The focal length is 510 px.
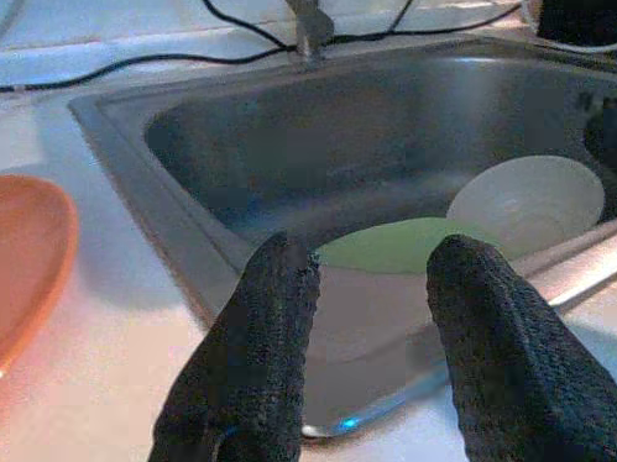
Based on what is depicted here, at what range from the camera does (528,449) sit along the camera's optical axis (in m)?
0.06

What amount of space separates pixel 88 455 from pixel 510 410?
0.13 meters

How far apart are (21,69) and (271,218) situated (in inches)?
10.85

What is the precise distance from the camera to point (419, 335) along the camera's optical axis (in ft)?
0.59

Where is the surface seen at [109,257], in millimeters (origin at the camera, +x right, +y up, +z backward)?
(-94, -13, -239)

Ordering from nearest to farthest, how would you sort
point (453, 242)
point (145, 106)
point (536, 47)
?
point (453, 242)
point (145, 106)
point (536, 47)

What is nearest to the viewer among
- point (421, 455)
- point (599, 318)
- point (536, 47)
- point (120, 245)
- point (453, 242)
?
point (453, 242)

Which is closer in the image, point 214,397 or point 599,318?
point 214,397

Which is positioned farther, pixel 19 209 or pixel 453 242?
pixel 19 209

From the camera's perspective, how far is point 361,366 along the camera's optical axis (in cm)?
16.6

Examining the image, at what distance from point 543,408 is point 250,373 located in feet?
0.12

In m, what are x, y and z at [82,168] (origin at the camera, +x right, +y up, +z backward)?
(-0.148, 0.041, -0.332)

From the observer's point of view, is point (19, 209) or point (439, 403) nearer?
point (439, 403)

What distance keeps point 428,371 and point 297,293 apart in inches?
3.62

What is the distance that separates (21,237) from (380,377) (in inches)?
6.93

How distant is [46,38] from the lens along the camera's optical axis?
480mm

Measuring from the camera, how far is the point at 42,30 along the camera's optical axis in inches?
18.73

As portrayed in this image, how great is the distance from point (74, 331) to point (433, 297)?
150mm

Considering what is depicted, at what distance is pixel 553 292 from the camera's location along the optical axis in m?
0.19

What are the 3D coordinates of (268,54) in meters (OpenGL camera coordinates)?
(-0.045, 0.202, -0.575)

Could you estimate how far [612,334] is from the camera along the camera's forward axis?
0.18m

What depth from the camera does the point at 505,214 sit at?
0.55 metres

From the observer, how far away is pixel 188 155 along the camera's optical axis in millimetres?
459
